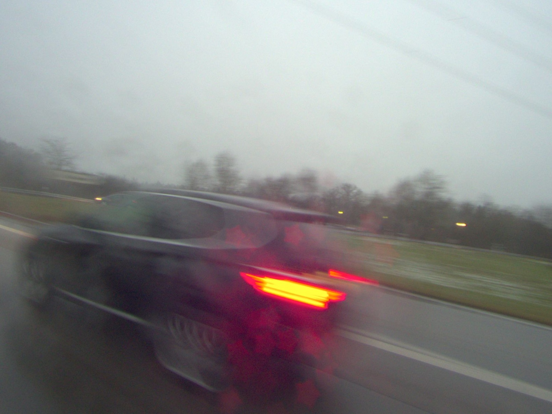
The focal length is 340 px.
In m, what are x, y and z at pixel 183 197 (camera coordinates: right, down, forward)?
(-14.32, -1.39, 53.10)

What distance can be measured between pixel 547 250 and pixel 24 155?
60011mm

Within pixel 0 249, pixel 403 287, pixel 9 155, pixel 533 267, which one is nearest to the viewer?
pixel 0 249

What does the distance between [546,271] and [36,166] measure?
39.1 m

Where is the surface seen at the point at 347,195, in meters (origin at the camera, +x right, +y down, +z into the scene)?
(12.11, -1.84, 57.08)

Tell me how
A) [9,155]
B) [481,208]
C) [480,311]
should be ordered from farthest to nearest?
[481,208], [9,155], [480,311]

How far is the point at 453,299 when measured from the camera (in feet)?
30.3

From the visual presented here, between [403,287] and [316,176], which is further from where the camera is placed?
[316,176]

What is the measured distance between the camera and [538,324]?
7.76 m

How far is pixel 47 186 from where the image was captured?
1379 centimetres

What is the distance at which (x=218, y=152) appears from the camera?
54267 millimetres

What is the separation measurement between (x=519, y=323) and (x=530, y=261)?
3933 centimetres

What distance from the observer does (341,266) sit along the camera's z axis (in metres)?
2.33

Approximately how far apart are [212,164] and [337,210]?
2182 centimetres

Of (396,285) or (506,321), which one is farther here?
(396,285)

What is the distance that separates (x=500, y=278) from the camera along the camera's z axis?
24727 millimetres

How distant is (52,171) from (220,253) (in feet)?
45.8

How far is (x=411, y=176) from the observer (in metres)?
54.6

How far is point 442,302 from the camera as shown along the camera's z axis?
30.6 ft

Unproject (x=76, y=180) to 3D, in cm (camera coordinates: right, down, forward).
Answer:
(-838, -106, 1450)

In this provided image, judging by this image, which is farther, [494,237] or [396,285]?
[494,237]

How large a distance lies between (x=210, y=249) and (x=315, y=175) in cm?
5322

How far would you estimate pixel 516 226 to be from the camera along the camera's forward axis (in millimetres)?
55083
